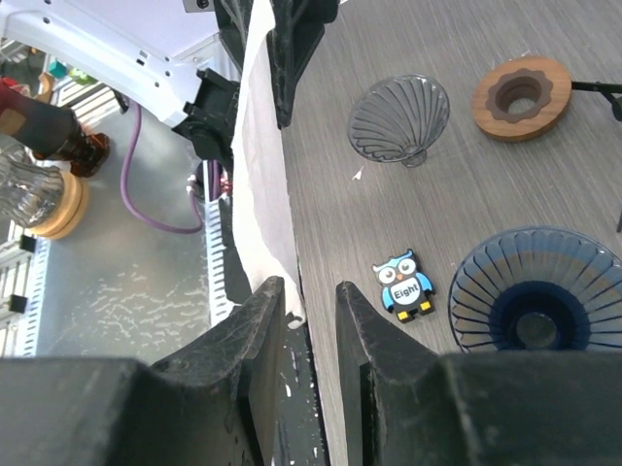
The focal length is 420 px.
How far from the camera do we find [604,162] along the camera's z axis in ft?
1.366

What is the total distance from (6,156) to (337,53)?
548mm

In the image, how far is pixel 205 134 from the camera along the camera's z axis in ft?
1.629

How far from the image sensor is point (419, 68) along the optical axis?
1.835ft

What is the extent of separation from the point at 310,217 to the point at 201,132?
0.169 meters

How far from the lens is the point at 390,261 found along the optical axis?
0.456 metres

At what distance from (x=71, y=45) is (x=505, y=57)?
0.485 m

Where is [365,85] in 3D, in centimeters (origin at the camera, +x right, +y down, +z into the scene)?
(7.7, -20.6, 58.8)

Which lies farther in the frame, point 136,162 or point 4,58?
point 4,58

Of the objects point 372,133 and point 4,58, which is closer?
point 372,133

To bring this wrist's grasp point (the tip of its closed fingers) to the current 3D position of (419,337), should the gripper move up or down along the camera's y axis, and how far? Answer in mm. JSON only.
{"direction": "down", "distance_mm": 88}

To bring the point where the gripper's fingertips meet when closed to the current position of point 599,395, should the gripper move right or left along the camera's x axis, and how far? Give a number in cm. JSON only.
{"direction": "right", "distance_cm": 2.3}

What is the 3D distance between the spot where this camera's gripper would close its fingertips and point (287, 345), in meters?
0.360

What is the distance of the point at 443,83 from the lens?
0.534 meters

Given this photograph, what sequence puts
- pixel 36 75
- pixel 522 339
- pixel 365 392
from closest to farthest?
pixel 365 392 → pixel 522 339 → pixel 36 75

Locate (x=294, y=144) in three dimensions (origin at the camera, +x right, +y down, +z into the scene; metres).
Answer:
(-0.023, -0.127, 0.605)

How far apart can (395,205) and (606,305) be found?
28.9 cm

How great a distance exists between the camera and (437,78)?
0.541m

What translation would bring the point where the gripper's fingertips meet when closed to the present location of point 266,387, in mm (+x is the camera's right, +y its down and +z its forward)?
(-10, 17, -50)

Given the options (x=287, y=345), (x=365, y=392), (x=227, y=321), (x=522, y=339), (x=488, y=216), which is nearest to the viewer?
(x=365, y=392)

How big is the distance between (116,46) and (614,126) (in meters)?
0.519

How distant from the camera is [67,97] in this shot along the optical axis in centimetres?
93.6

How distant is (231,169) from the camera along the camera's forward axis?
23.51 inches

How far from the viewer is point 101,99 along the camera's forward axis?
87.1cm

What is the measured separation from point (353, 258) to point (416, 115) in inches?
7.02

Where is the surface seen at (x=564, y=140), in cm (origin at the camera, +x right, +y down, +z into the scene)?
(27.0, -9.9, 44.2)

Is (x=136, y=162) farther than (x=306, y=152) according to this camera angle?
Yes
